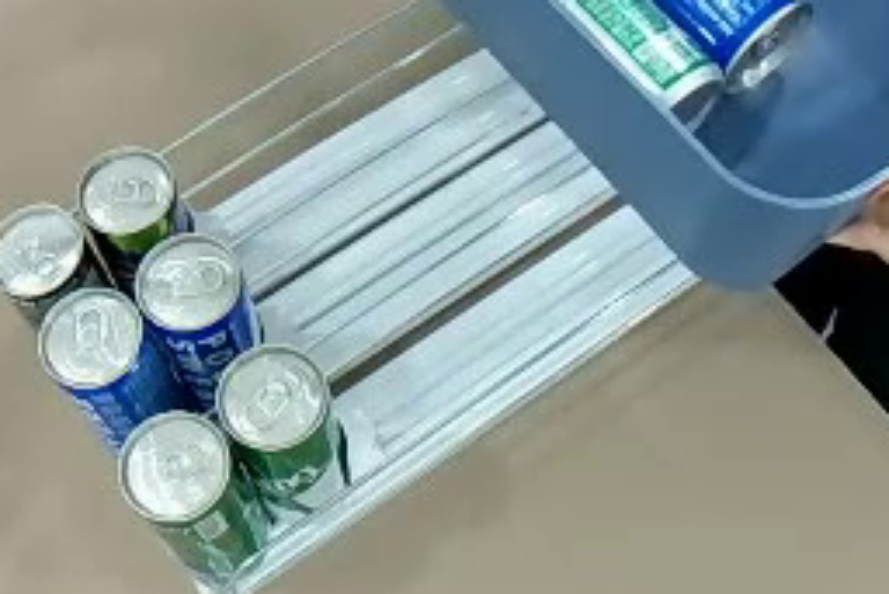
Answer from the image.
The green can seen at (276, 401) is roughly 5 cm across.
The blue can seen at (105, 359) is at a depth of 56 cm.
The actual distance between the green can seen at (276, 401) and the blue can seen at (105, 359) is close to 8 cm.
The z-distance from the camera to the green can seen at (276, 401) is 56 cm.
